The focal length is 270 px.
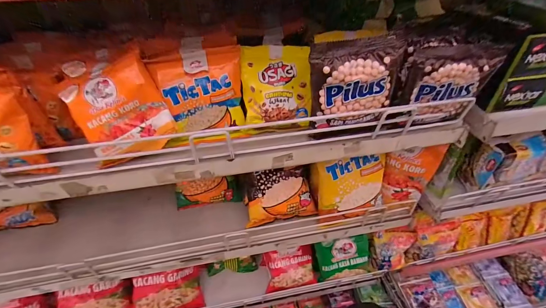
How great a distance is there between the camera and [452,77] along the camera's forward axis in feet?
0.955

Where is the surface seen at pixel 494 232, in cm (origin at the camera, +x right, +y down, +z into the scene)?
(55.4, 19.7, 67.1)

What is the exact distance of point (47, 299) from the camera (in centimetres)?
54.2

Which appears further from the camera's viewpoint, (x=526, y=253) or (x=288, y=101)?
(x=526, y=253)

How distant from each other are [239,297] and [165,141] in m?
0.465

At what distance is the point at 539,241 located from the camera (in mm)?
698

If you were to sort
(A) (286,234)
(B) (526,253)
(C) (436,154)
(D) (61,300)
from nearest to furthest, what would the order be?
(C) (436,154) → (A) (286,234) → (D) (61,300) → (B) (526,253)

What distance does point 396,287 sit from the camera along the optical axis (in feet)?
2.526

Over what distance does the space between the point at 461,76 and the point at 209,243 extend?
1.357 ft

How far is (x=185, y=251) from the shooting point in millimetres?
442

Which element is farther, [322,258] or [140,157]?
[322,258]

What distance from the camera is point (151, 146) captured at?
11.88 inches

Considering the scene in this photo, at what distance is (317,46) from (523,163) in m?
0.440

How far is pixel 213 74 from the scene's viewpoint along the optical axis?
306 millimetres

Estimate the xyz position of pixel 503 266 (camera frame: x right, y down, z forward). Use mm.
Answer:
(746, 362, 869)

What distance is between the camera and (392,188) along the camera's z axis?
467 millimetres

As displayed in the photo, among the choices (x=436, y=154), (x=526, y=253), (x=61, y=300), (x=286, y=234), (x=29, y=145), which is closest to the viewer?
(x=29, y=145)

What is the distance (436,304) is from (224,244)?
2.075ft

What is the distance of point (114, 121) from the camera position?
0.278m

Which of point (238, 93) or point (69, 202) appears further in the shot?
point (69, 202)

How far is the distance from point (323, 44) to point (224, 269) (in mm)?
581

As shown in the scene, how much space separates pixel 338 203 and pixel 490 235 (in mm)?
508

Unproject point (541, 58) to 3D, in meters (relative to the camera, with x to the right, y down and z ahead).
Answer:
(0.319, -0.113, 0.319)
